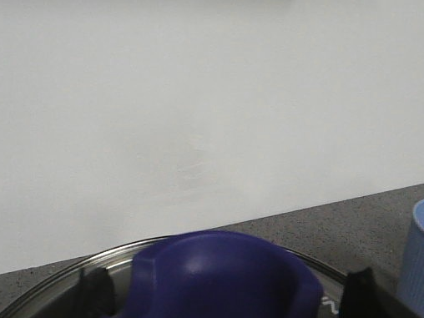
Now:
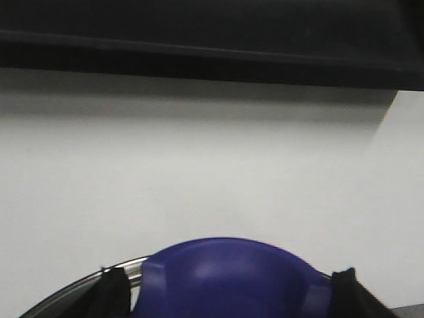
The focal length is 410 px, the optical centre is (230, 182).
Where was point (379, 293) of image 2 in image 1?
[307, 190]
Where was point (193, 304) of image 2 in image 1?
moved
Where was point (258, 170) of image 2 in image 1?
[145, 37]
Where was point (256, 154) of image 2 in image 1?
[139, 13]
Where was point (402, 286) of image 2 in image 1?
[332, 181]
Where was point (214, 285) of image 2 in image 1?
moved
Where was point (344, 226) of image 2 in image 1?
[263, 113]
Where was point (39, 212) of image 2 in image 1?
out of view
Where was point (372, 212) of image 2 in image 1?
[296, 94]
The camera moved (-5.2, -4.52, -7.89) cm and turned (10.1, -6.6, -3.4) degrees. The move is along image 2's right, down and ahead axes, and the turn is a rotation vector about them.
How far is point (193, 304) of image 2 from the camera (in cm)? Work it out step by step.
Same point in image 1: it moved, so can't triangulate
Depth by eye ≈ 11.8 cm
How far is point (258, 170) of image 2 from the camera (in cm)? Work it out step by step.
Same point in image 1: (145, 37)
Lens distortion: small
Without the rotation = (145, 37) rotated by (-10.1, 6.6, 3.4) degrees = (202, 113)
Shift in y = 113 − 170 = -57 px
Pixels from centre = 113 − 182 = -69 px
Depth = (focal length × move down − pixels from centre × move ahead) ÷ shift = (410 × (-4.52) − (-69) × (-7.89)) ÷ (-57) = (-1853.2 − 544.41) ÷ (-57) = -2397.61 ÷ (-57) = 42.1 cm
